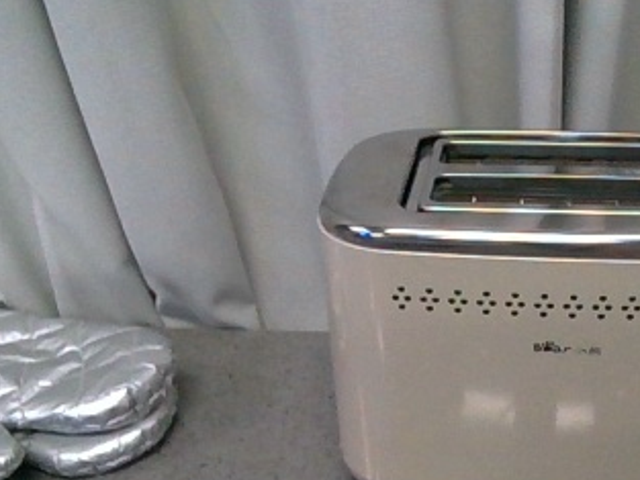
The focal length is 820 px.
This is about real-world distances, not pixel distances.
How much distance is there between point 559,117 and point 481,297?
0.228m

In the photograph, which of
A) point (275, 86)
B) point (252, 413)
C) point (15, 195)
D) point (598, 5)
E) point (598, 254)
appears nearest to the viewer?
point (598, 254)

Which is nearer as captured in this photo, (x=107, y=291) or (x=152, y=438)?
(x=152, y=438)

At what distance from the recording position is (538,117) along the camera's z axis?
1.811 feet

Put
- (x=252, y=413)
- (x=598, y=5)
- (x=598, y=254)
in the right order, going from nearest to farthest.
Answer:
(x=598, y=254) < (x=598, y=5) < (x=252, y=413)

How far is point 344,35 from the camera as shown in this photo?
535 millimetres

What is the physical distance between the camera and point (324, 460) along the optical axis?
0.512m

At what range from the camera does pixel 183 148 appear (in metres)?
0.606

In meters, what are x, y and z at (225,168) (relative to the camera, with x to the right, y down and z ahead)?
(-0.068, -0.053, 0.644)

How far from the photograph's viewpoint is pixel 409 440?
424mm

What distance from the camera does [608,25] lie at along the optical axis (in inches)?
20.74

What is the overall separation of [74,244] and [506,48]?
1.150ft

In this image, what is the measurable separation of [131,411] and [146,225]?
15.4 centimetres

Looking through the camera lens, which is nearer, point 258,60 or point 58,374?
point 58,374

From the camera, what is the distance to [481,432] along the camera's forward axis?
0.410 m

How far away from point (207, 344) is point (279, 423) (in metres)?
0.126

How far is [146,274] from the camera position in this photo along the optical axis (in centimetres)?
65.4

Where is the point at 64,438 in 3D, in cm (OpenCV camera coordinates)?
(-15.7, 12.4, 52.5)

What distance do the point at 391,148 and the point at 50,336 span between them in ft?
0.953

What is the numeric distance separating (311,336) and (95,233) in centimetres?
17.8

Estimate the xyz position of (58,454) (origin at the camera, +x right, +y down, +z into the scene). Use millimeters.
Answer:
(-159, 132, 517)

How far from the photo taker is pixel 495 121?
0.575m
